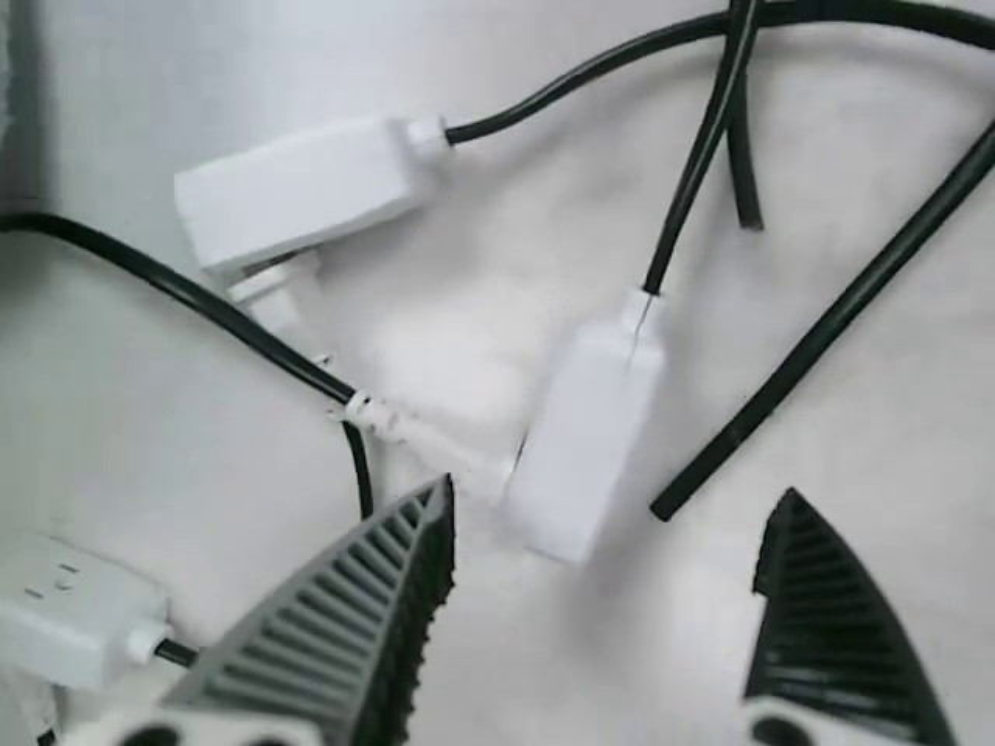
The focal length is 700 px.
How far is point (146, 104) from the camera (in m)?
0.14
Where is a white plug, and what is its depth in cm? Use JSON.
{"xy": [418, 431], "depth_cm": 15.0}
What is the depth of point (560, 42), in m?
0.12
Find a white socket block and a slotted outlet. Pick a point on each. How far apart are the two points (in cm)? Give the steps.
White socket block: pixel (582, 434), depth ≈ 13.8 cm
Slotted outlet: pixel (70, 599), depth ≈ 18.1 cm
Difference in the image plane ≈ 13.4 cm
Depth difference = 18.1 - 13.8 = 4.3 cm
Straight-line distance = √(difference in the image plane² + depth difference²) = √(13.4² + 4.3²) = 14.1 cm
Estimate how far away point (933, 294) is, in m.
0.12
